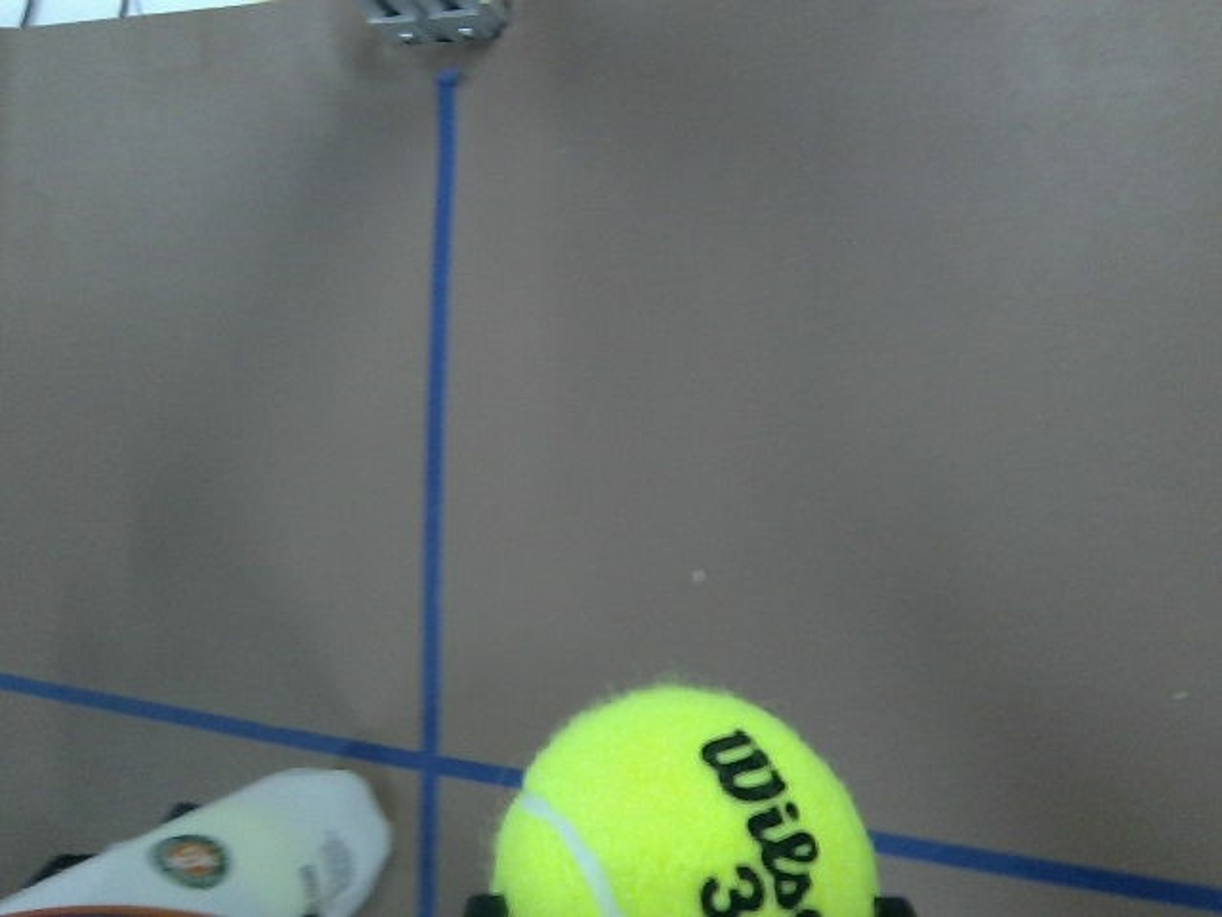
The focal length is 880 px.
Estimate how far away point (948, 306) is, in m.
0.386
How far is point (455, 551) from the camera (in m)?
0.458
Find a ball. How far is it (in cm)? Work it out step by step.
Location: (676, 803)
Opposite edges: (516, 800), (850, 800)
Apparent size = 850 - 516 = 334 px
True size ≈ 5.9 cm
Depth = focal length × true size / apparent size = 880 × 5.9 / 334 = 15.5 cm
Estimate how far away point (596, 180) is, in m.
0.438
